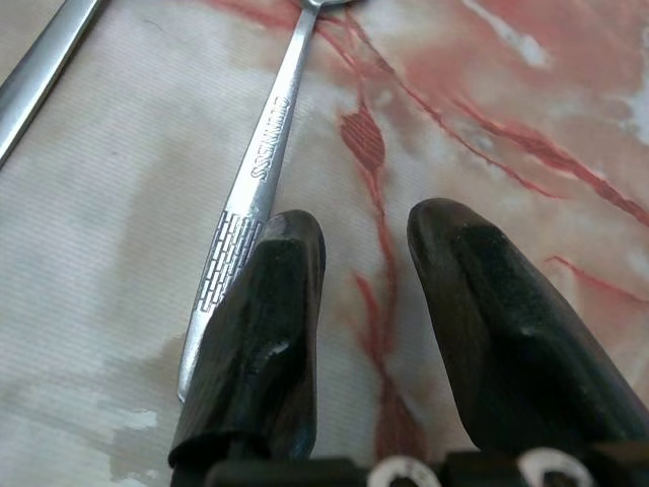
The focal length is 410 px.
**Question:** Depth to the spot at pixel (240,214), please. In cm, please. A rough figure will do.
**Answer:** Approximately 11 centimetres.

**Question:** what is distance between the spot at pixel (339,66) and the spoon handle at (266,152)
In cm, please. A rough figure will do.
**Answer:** Approximately 4 centimetres.

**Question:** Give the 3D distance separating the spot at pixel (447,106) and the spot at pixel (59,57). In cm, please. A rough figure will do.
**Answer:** Approximately 12 centimetres.

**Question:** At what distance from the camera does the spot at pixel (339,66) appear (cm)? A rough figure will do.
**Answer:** Approximately 13 centimetres.

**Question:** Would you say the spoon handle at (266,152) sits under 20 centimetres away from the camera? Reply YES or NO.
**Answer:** YES.

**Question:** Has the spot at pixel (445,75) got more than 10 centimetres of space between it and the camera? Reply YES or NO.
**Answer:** YES.

